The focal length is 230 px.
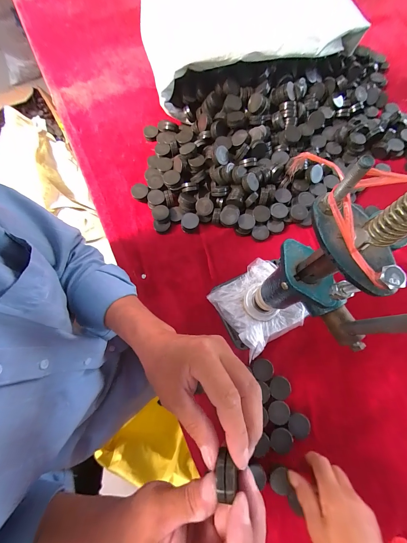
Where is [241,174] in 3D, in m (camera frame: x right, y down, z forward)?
(0.072, -0.183, 0.433)

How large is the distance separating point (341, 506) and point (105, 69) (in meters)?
0.897

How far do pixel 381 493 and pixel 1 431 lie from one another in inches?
19.02

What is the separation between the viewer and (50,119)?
1172mm

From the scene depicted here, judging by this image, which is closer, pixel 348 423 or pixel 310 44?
pixel 348 423

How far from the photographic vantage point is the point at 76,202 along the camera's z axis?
3.426 feet

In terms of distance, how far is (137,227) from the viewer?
0.449m

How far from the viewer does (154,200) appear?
44.4 centimetres

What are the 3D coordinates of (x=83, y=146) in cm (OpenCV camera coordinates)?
(-26.3, -27.5, 50.5)

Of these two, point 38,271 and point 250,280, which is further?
point 250,280

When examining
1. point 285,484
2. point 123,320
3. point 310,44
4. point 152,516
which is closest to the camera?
point 152,516

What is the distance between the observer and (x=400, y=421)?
0.358 meters

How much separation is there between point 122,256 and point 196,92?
1.141ft

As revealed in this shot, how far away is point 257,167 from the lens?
429mm

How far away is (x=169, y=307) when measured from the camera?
425 millimetres

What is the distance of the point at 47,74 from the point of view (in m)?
0.567

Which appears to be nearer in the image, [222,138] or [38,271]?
[38,271]

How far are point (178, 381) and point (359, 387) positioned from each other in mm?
335

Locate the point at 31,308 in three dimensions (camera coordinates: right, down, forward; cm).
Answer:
(-17.6, 3.7, 23.5)

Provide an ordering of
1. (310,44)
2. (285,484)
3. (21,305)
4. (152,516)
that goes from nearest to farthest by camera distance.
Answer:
1. (152,516)
2. (21,305)
3. (285,484)
4. (310,44)

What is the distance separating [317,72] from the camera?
0.494 metres

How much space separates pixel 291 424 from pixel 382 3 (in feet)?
3.633

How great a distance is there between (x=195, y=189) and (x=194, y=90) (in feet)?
0.628
